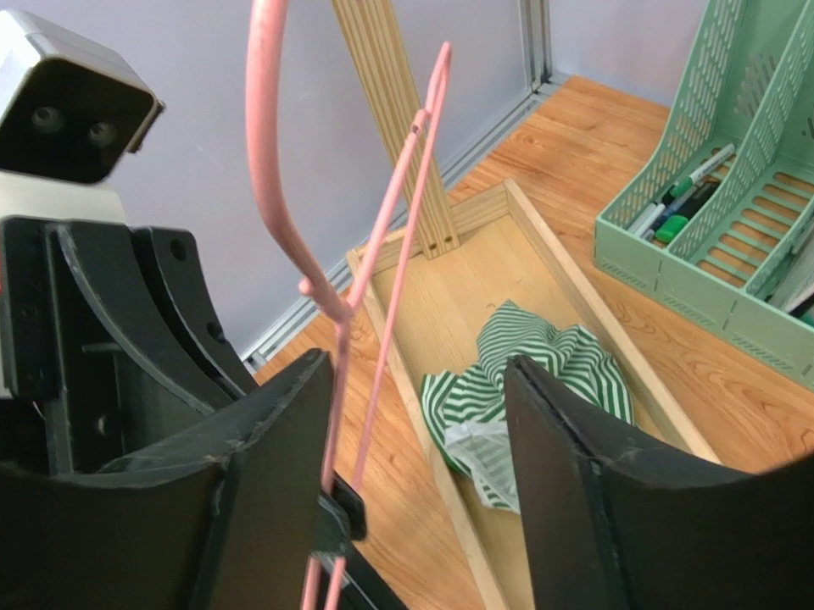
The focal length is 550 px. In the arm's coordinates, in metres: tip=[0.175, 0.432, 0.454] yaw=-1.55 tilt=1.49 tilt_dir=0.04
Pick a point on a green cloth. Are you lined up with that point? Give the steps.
Green cloth: at (462, 403)
Going straight down, the gripper lands at: (537, 587)
Error right in the image ≈ -0.037 m
Error up in the image ≈ 0.121 m
Image right, in the arm's axes = (cos(yaw), sin(yaw)) = (cos(-1.55), sin(-1.55)) = (0.021, -1.000)
Image up, in the arm's axes = (-sin(yaw), cos(yaw)) = (1.000, 0.021)
Move = error right × image right + error up × image up = -0.037 × (0.021, -1.000) + 0.121 × (1.000, 0.021) = (0.120, 0.040) m
Goal = tip + move = (0.175, 0.432) + (0.120, 0.040) = (0.295, 0.472) m
Length of the move = √(0.120² + 0.040²) = 0.126 m
Lined up (within 0.02 m)? 0.126 ≥ 0.02, so no
